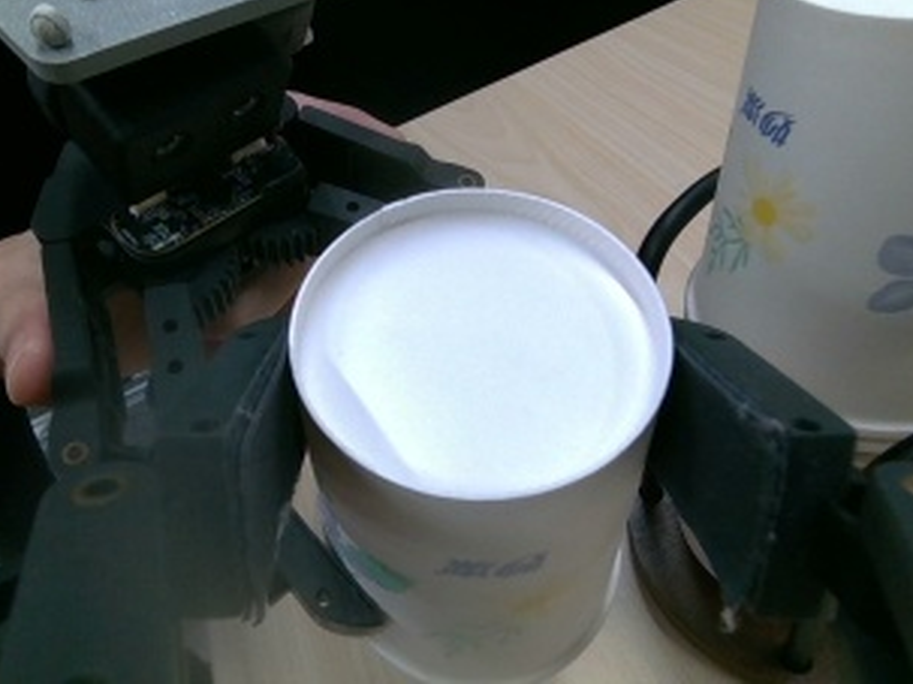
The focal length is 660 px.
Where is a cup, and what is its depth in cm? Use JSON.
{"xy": [483, 332], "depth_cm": 8.6}
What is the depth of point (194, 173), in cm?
15.6
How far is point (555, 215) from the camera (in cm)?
9.4
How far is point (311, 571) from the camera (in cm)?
12.0
